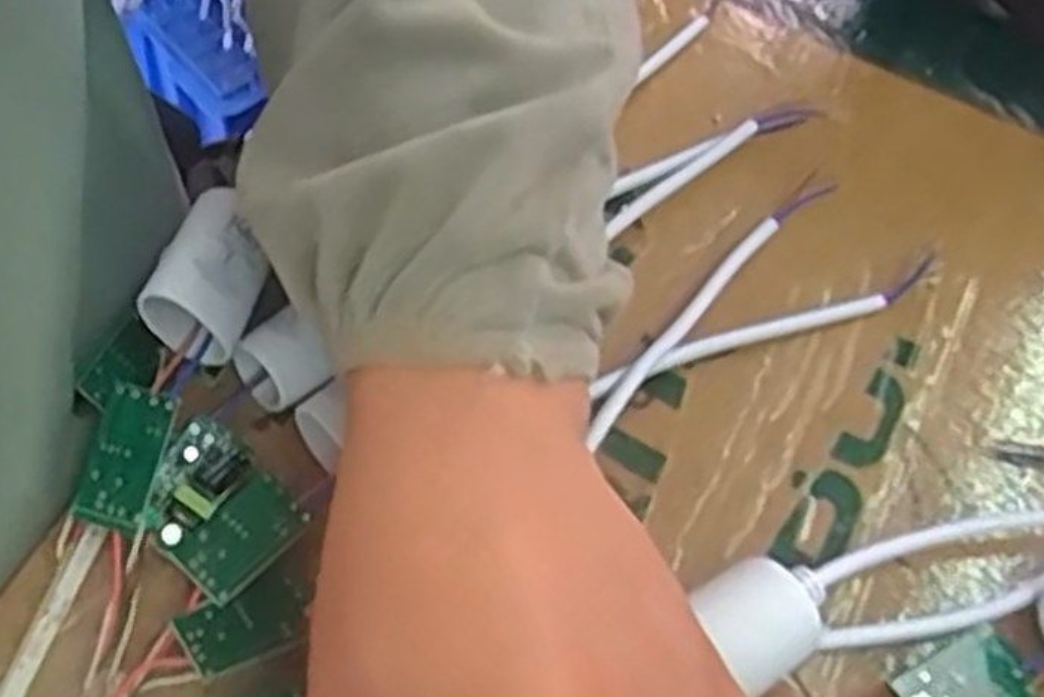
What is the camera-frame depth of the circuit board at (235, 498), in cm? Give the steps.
Opposite edges: (168, 446), (276, 559)
True span across the line of sight ≈ 4.3 cm
Apparent span = √((276 - 168)² + (559 - 446)²) = 156 px
Focal length ≈ 1100 px
Depth = focal length × true span / apparent span = 1100 × 4.3 / 156 = 30.3 cm
